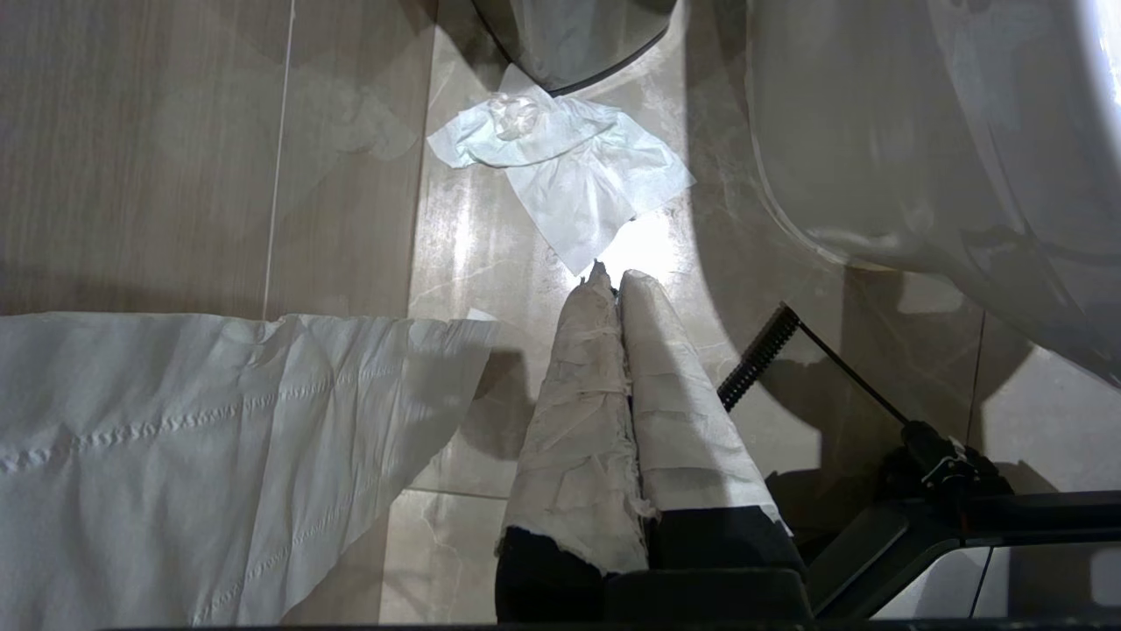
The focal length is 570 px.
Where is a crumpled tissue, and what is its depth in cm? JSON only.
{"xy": [560, 167], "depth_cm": 61.1}
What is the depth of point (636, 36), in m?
0.547
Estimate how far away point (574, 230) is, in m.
0.618
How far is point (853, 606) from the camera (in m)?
0.382
